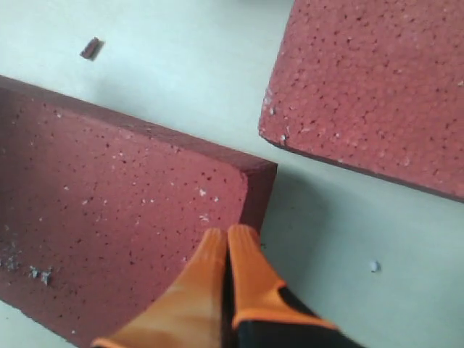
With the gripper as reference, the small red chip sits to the left.
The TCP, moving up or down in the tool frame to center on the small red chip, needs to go 2.2 inches up.
